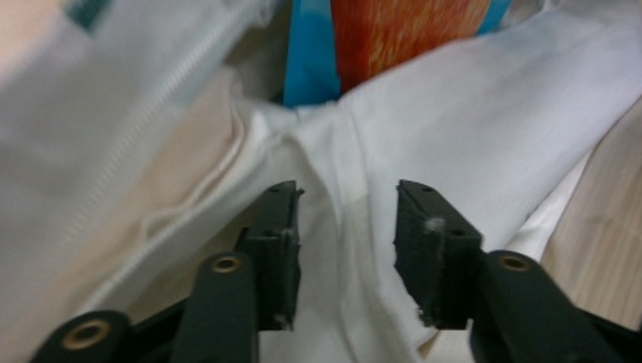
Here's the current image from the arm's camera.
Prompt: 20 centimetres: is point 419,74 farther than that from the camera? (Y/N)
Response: N

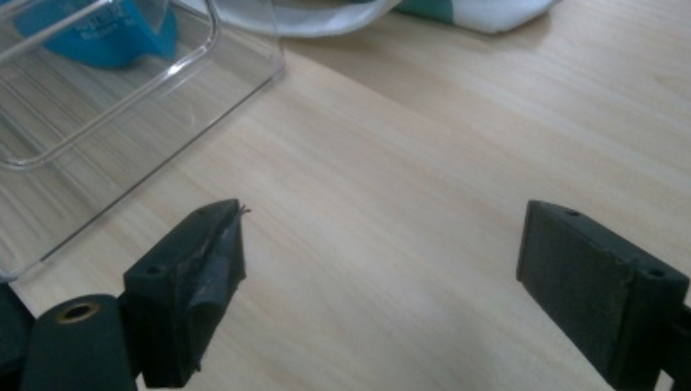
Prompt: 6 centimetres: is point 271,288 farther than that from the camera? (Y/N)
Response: Y

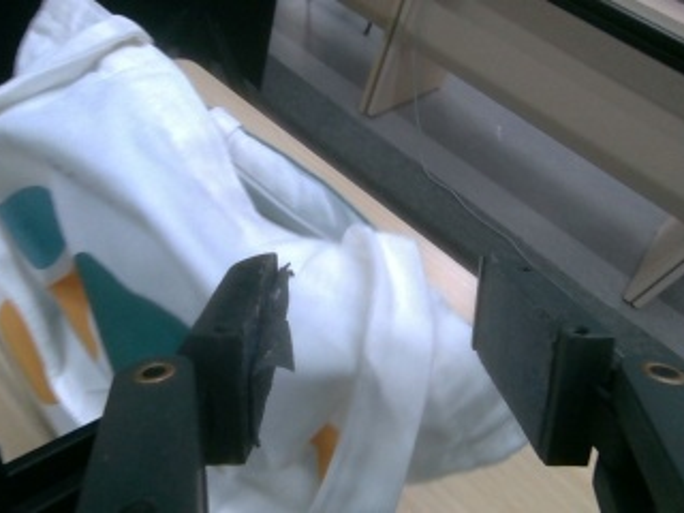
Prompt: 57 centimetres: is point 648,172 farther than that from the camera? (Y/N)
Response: Y

